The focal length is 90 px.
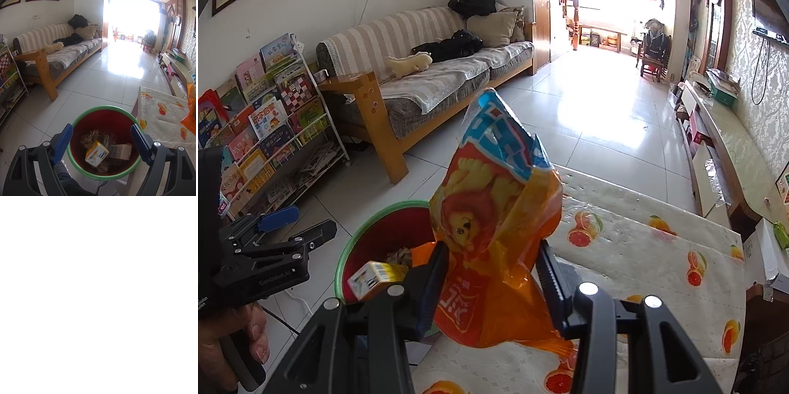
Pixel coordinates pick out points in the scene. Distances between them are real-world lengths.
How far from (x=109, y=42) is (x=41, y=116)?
3.039 m

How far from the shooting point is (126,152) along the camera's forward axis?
0.246 m

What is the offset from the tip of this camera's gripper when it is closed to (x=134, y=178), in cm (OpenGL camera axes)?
(9.7, -19.5, -4.9)

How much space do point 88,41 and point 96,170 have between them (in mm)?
1924

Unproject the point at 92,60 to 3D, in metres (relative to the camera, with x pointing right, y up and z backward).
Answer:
(-0.121, 0.746, -1.758)

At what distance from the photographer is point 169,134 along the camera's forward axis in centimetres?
26.9

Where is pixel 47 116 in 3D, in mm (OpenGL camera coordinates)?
(-520, -185, -835)

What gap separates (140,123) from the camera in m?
0.317

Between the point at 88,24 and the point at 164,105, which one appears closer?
the point at 164,105

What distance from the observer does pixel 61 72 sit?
946mm

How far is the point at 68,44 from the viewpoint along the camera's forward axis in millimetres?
1335

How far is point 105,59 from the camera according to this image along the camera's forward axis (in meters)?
1.815

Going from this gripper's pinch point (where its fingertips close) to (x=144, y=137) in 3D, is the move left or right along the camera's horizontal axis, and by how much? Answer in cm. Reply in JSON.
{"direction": "right", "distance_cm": 4.1}

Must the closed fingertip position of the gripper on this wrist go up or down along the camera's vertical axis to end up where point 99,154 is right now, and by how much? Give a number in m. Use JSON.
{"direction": "down", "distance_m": 0.102}

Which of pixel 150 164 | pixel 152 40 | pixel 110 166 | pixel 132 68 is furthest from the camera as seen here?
pixel 152 40

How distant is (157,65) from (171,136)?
2.233 meters

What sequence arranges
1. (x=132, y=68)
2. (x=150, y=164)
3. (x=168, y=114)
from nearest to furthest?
(x=150, y=164)
(x=168, y=114)
(x=132, y=68)

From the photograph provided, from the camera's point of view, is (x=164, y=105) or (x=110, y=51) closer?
(x=164, y=105)

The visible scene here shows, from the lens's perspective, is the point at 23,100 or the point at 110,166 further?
the point at 23,100

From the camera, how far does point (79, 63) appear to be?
131.0 cm

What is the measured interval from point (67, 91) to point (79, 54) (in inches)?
21.14

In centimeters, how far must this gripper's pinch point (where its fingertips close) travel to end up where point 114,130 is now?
28.3

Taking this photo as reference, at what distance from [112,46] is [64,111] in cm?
266.3

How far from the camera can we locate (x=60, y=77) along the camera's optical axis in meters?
0.996

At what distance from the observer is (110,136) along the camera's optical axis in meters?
0.381

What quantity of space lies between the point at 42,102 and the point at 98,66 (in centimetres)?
110.7

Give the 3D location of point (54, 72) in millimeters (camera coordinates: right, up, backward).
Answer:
(-442, 259, -841)
